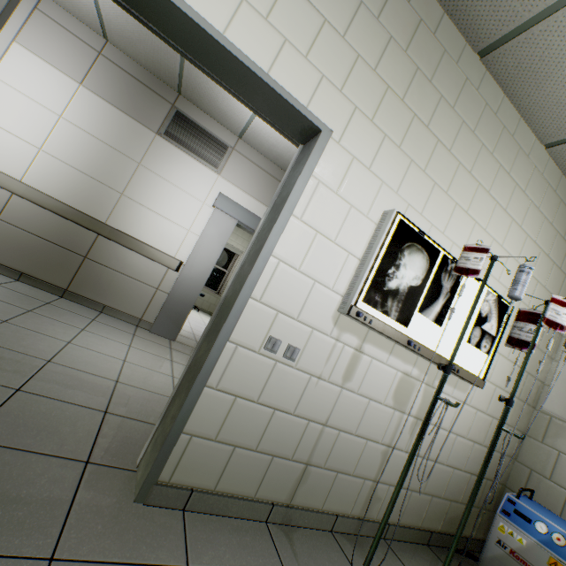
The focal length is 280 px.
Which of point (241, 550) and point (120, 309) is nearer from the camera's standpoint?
point (241, 550)

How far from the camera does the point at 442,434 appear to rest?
7.16 feet

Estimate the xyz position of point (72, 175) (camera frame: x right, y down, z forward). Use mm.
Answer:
(-2777, -1415, 3727)

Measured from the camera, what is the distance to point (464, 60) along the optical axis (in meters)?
1.92

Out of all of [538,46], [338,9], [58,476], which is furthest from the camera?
[538,46]

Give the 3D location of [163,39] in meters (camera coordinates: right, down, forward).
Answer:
(-0.63, -1.29, 1.49)

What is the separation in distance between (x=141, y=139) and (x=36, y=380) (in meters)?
3.44

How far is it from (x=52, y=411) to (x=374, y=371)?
197 cm

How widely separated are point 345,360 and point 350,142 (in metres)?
1.30

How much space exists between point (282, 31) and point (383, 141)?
791mm

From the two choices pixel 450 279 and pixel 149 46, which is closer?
pixel 450 279

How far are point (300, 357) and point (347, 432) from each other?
64 centimetres

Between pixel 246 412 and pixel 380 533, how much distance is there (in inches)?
31.0

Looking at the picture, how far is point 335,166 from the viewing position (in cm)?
161

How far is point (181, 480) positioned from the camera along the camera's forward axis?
4.70ft

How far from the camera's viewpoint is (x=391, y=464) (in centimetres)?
200

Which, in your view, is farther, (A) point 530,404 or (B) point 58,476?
(A) point 530,404

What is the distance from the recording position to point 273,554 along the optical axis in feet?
4.71

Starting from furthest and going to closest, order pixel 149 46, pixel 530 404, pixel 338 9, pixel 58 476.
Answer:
pixel 149 46
pixel 530 404
pixel 338 9
pixel 58 476

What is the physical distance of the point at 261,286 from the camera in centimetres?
150

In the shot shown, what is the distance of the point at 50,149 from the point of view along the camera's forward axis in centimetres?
362

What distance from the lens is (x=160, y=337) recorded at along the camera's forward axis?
13.8ft

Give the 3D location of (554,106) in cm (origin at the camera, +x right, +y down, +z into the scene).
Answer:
(194, -127, 203)
